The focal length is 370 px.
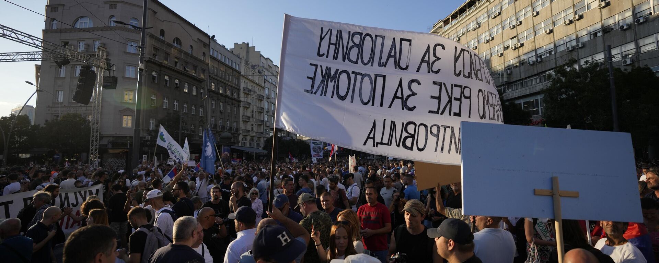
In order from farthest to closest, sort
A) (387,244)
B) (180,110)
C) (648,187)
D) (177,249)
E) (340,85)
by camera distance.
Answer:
(180,110), (648,187), (387,244), (340,85), (177,249)

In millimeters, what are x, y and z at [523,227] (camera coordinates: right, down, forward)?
(2979, 1478, 5676)

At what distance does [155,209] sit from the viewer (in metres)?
6.16

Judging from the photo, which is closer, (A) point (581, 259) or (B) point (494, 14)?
(A) point (581, 259)

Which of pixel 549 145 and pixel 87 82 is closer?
pixel 549 145

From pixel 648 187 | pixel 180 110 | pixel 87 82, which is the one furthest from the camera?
pixel 180 110

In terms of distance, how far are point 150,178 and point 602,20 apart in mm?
36923

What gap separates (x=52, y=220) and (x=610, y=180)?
619 cm

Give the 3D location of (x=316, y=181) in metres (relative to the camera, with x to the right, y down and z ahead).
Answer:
(-0.47, 1.78, 13.12)

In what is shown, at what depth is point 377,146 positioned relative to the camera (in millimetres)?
4125

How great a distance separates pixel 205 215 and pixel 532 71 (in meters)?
42.8

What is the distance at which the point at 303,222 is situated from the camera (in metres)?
4.44

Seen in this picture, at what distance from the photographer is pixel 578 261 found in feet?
7.68

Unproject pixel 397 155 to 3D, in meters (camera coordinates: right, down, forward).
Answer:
(0.74, 0.27, 4.04)

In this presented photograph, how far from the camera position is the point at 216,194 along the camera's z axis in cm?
691

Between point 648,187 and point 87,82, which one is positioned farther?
point 87,82

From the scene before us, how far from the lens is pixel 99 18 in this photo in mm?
44969

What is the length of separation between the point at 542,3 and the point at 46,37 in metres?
57.7

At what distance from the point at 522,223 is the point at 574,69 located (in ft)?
68.3

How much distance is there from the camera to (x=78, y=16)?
45.8 metres

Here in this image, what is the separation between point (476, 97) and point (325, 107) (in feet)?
6.71

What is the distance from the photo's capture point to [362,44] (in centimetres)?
445

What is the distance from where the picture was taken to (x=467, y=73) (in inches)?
188
